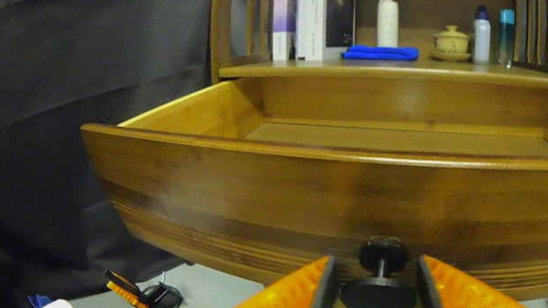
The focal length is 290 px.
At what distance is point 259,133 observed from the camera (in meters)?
0.478

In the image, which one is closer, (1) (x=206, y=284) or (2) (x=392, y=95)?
(2) (x=392, y=95)

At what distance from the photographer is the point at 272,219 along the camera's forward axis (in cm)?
18.5

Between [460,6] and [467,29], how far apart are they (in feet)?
0.227

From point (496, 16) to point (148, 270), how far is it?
63.41 inches

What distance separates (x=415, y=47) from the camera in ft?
1.910

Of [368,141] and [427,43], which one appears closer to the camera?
[368,141]

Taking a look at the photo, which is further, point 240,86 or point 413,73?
point 240,86

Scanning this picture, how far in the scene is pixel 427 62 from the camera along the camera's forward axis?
41.4 centimetres

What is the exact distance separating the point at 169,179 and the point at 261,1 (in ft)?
1.391

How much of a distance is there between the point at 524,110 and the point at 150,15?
43.26 inches

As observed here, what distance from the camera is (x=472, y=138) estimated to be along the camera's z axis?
35.6 centimetres

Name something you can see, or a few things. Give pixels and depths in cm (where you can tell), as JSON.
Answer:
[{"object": "shelf", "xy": [402, 70], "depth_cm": 31.0}, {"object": "knob", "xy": [380, 287]}]

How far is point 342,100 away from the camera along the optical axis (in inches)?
17.63

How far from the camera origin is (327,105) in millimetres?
463

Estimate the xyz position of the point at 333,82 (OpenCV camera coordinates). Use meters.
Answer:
(0.089, -0.128, 0.439)

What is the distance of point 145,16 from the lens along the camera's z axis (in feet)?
2.759

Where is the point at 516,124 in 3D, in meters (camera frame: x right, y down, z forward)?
(0.372, -0.050, 0.340)
